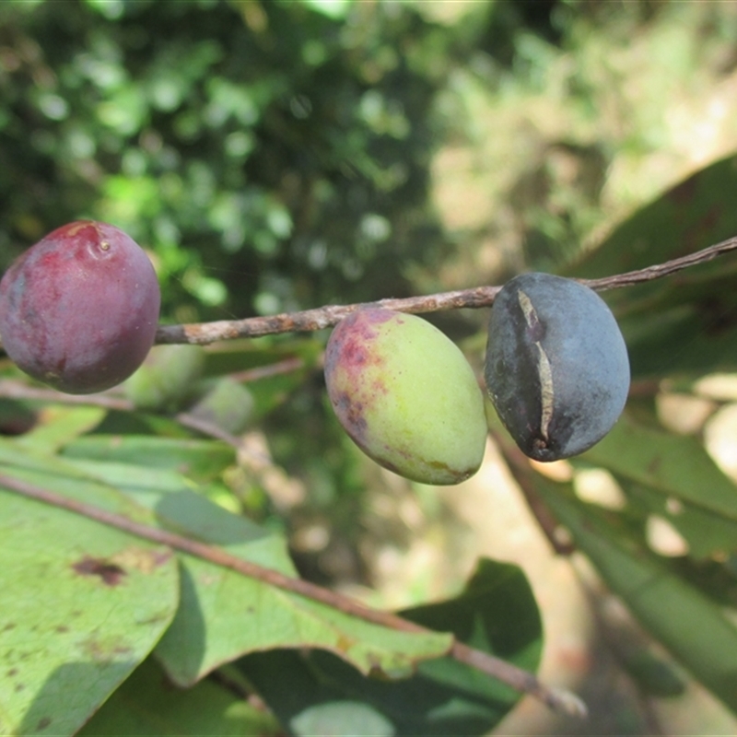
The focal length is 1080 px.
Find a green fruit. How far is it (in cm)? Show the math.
Position in the image: (406, 395)
Edge pixels: (344, 320), (471, 474)
Size in pixels = sqrt((471 - 344)^2 + (474 - 320)^2) = 200 px
Actual size: about 2.0 cm
Depth = focal length * actual size / size in pixels = 1080 * 2.0 / 200 = 10.8 cm
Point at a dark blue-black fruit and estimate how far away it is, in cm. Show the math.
Position in the image: (555, 366)
Edge pixels: (540, 274), (569, 456)
Size in pixels = sqrt((569 - 540)^2 + (456 - 274)^2) = 184 px
Actual size: about 1.8 cm
Depth = focal length * actual size / size in pixels = 1080 * 1.8 / 184 = 10.6 cm
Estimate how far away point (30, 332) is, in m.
0.112
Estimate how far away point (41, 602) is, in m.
0.127
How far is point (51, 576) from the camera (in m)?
0.131
